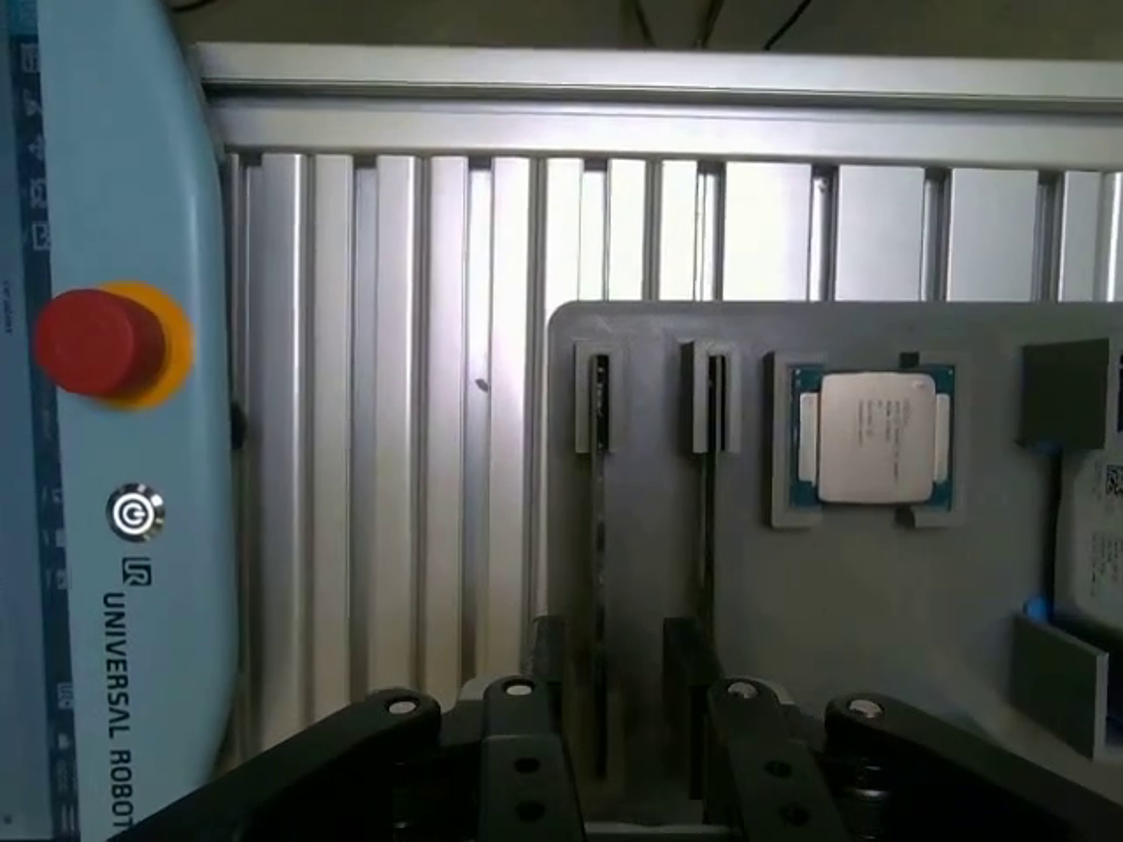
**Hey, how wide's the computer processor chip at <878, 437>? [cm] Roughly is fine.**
approximately 4 centimeters

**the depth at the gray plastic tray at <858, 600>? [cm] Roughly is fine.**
approximately 24 centimeters

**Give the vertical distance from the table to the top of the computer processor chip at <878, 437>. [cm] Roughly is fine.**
approximately 2 centimeters

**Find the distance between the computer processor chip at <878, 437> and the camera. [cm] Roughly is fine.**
approximately 22 centimeters

